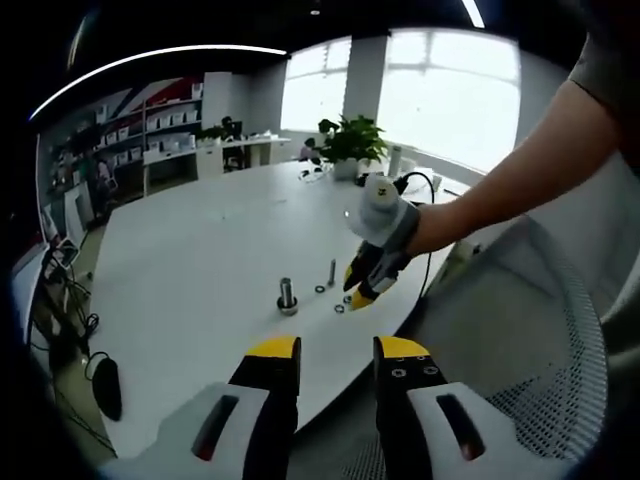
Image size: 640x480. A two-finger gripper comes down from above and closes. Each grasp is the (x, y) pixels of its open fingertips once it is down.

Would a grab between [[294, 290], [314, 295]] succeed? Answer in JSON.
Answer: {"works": false, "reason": "finger_hits_object"}

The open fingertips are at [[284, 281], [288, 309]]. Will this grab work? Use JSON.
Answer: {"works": true}

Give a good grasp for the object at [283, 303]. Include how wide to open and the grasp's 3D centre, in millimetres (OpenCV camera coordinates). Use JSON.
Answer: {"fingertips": [[272, 293], [301, 297]], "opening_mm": 48, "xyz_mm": [-80, 84, 331]}

